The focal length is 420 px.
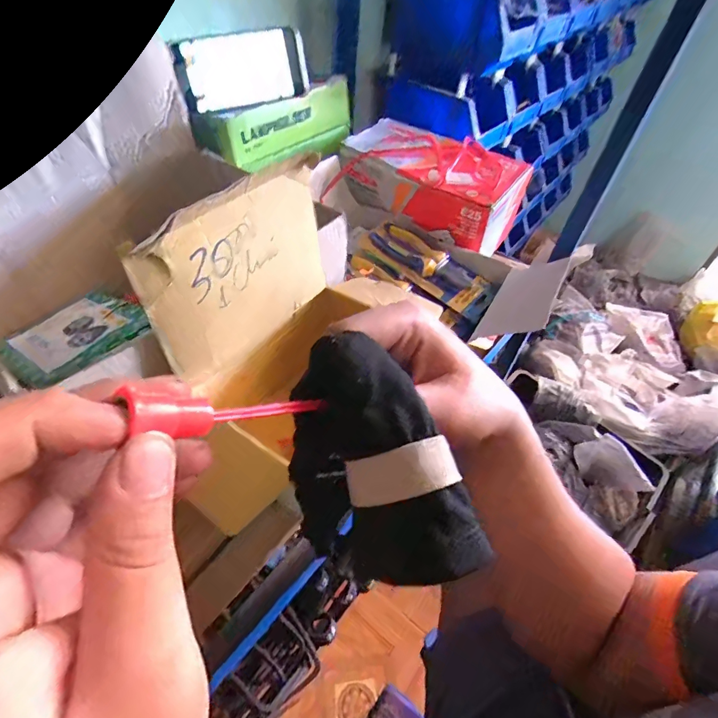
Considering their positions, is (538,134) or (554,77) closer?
(554,77)

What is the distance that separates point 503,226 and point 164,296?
524mm

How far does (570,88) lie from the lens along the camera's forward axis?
3.293 feet

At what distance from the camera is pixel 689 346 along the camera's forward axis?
1392 mm

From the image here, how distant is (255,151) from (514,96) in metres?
0.595

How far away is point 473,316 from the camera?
56.3 cm

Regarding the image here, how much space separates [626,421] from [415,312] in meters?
1.096

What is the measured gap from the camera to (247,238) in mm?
350

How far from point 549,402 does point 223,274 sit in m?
1.027

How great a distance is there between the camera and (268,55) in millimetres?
546

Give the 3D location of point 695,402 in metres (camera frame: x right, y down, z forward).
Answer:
(0.820, 0.106, 1.026)

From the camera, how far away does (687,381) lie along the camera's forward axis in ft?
4.089

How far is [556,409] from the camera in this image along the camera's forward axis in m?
1.123

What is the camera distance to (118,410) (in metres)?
0.115

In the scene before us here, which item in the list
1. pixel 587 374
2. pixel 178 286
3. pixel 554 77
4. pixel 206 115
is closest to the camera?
pixel 178 286

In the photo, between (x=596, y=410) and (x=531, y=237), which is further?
(x=531, y=237)

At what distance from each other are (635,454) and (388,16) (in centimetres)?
106.5

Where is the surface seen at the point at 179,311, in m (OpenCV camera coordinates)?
(-0.142, -0.038, 0.333)

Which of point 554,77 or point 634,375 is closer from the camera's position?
point 554,77

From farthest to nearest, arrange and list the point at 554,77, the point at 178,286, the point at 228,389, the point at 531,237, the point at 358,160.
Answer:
the point at 531,237, the point at 554,77, the point at 358,160, the point at 228,389, the point at 178,286

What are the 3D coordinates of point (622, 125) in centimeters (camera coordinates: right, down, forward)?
(31.5, -27.8, 50.1)

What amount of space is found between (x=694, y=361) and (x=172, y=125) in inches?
63.43

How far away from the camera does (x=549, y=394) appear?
3.760 feet
